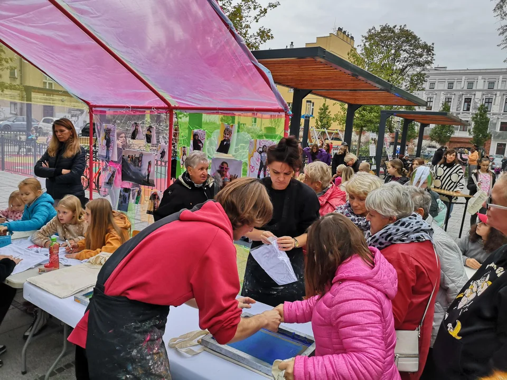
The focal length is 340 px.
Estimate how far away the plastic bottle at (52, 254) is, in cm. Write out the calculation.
Endpoints: (54, 236), (50, 268)
True span ~ 26.5 cm
Span in pixels = sqrt((54 - 50)**2 + (268 - 236)**2) = 32 px
Depth = focal length * true span / span in pixels = 340 * 26.5 / 32 = 281.6 cm
